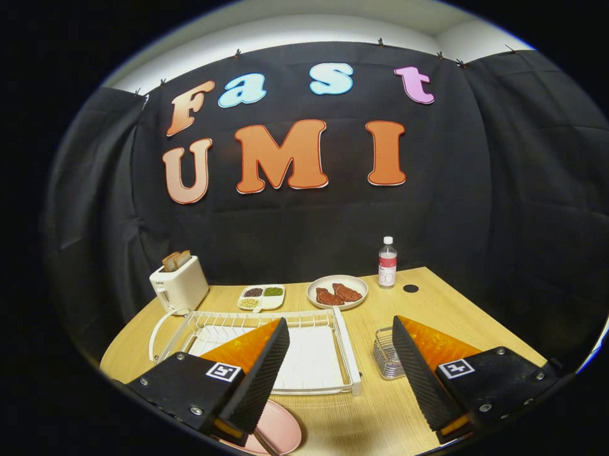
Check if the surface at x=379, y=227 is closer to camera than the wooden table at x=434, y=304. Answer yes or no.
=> No.
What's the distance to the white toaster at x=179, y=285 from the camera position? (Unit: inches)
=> 20 in.
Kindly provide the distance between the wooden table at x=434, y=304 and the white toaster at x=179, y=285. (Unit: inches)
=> 29 in.
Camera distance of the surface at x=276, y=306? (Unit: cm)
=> 58 cm.
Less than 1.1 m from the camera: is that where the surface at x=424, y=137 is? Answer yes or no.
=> Yes.
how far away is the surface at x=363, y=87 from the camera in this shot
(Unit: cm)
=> 64 cm.
